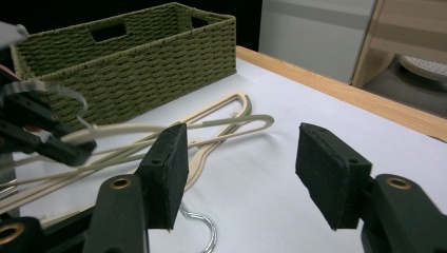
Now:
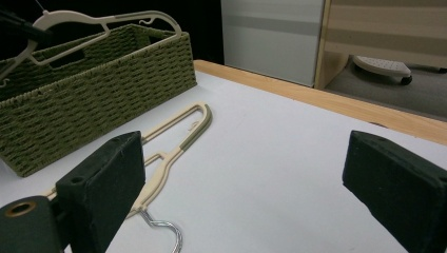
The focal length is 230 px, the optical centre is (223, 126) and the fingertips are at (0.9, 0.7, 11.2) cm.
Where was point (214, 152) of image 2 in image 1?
[253, 147]
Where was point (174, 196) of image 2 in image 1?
[209, 189]
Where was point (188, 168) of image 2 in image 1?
[224, 160]
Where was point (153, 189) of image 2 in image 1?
[189, 178]
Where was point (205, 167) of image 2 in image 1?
[242, 162]
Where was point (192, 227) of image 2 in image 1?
[226, 223]
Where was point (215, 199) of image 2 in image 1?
[252, 198]
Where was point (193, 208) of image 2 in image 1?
[229, 204]
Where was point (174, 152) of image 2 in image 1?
[211, 142]
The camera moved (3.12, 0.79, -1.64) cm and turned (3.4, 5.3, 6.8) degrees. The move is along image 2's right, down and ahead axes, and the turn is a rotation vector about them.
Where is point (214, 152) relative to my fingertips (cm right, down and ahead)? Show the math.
Match in image 1: (253, 147)
Lens distortion: small
Without the rotation = (253, 147) rotated by (-3.4, -5.3, -6.8) degrees = (235, 158)
Parallax in x = 235 − 214 = 21 px
Pixels from centre = 235 − 223 = 12 px
Depth = (focal length × move right − pixels from centre × move ahead) / parallax = (230 × 3.12 − 12 × (-1.64)) / 21 = (717.6 − (-19.68)) / 21 = 737.28 / 21 = 35.1 cm
Right of the camera = (x − centre x) × depth / focal length = (214 − 223) × 35.1 / 230 = -1.4 cm
Down from the camera = (y − centre y) × depth / focal length = (152 − 126) × 35.1 / 230 = 4.0 cm
Offset = (right, down, depth) − fingertips = (-1.4, 4.0, 35.1) − (0.9, 0.7, 11.2) = (-2.3, 3.3, 23.9) cm
Would the fingertips close on that exact spot? no
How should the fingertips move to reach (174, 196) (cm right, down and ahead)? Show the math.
Match in image 1: (209, 189)
Lens distortion: small
Without the rotation = (209, 189) rotated by (-3.4, -5.3, -6.8) degrees = (196, 207)
Parallax in x = 196 − 174 = 22 px
Pixels from centre = 196 − 223 = -27 px
Depth = (focal length × move right − pixels from centre × move ahead) / parallax = (230 × 3.12 − (-27) × (-1.64)) / 22 = (717.6 − 44.28) / 22 = 673.32 / 22 = 30.6 cm
Right of the camera = (x − centre x) × depth / focal length = (174 − 223) × 30.6 / 230 = -6.5 cm
Down from the camera = (y − centre y) × depth / focal length = (196 − 126) × 30.6 / 230 = 9.3 cm
Offset = (right, down, depth) − fingertips = (-6.5, 9.3, 30.6) − (0.9, 0.7, 11.2) = (-7.4, 8.6, 19.4) cm
Would the fingertips close on that exact spot? no
